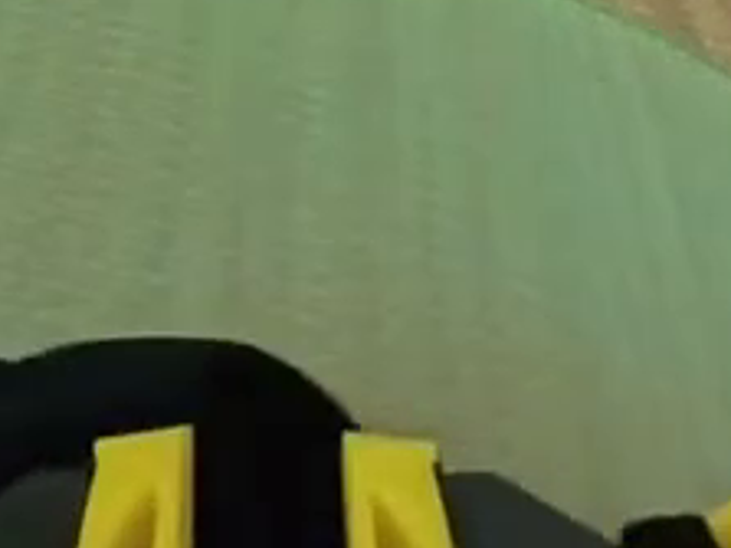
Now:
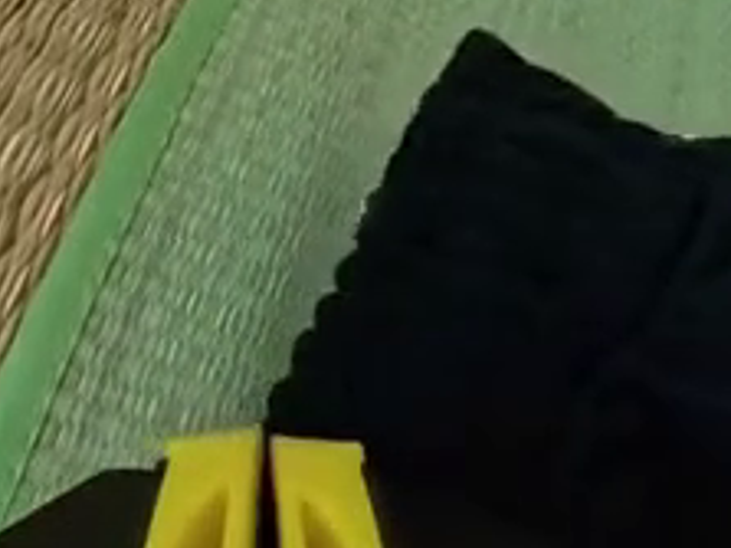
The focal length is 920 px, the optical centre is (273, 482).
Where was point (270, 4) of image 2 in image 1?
out of view
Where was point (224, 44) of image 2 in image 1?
out of view
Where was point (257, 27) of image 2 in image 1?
out of view
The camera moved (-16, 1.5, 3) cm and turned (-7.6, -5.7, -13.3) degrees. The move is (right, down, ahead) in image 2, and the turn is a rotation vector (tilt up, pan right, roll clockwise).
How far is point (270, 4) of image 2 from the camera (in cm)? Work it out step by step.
Match in image 1: out of view, so can't triangulate
Depth: about 28.7 cm
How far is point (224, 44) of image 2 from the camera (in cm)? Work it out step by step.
Match in image 1: out of view, so can't triangulate
Depth: about 27.6 cm
